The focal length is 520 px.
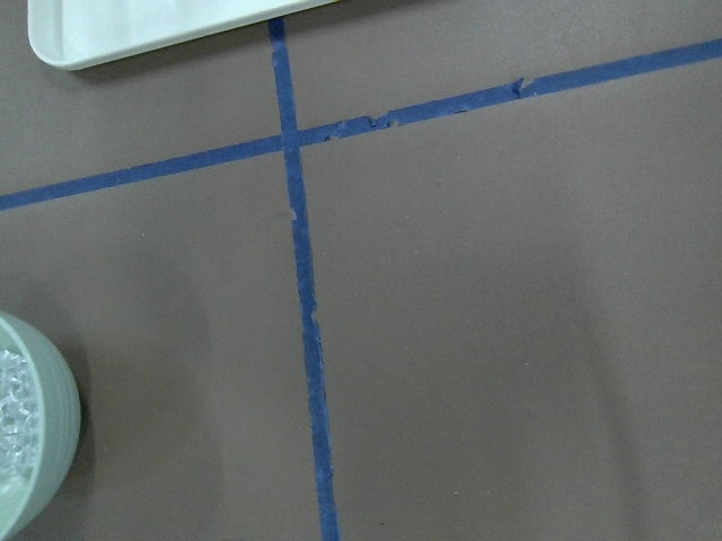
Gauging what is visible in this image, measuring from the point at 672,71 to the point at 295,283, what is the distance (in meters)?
0.23

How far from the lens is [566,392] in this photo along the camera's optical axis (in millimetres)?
257

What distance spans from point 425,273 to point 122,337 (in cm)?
18.4

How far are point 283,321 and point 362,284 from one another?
49 mm

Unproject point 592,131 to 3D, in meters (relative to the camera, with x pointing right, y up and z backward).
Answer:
(0.119, 0.071, -0.270)

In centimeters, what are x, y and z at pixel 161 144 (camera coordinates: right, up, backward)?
(-12.4, 7.7, -32.3)

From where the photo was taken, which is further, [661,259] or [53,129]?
[53,129]

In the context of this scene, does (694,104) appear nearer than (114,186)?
Yes

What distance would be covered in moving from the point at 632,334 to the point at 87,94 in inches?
13.95

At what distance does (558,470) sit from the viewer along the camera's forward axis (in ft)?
0.83

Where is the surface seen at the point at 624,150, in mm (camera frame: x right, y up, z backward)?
(134, 61, -266)

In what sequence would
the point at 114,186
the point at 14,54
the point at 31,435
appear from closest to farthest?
the point at 31,435 < the point at 114,186 < the point at 14,54

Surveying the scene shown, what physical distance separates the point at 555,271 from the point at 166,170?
0.765 feet

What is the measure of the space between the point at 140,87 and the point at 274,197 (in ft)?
0.40

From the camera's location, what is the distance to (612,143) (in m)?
0.27

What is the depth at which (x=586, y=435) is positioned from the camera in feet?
0.83

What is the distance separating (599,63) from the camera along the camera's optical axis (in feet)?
0.90

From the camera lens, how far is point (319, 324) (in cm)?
28.7

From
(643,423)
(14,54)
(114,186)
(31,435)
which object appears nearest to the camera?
(643,423)

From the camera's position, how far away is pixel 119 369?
308 millimetres

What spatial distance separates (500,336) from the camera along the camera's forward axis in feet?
0.88

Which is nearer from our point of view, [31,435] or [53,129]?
[31,435]

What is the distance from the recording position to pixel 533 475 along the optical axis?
0.837 ft
